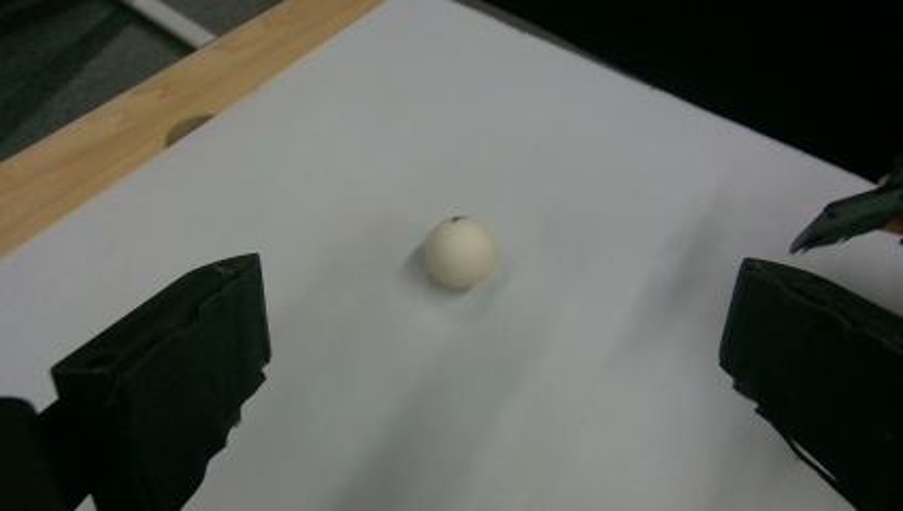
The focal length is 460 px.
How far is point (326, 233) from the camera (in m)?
0.285
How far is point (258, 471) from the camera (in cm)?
21.2
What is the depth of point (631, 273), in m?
0.288
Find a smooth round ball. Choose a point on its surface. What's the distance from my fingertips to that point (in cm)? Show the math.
Where the fingertips would meet: at (491, 286), depth ≈ 11.4 cm
Smooth round ball: at (458, 252), depth ≈ 24.5 cm
Ahead = object depth − fingertip depth = 24.5 − 11.4 = 13.1 cm
Right of the fingertips ≈ -0.6 cm
Down from the fingertips ≈ -0.9 cm
Distance = √(ahead² + right² + down²) = √(13.1² + (-0.6)² + (-0.9)²) = 13.1 cm
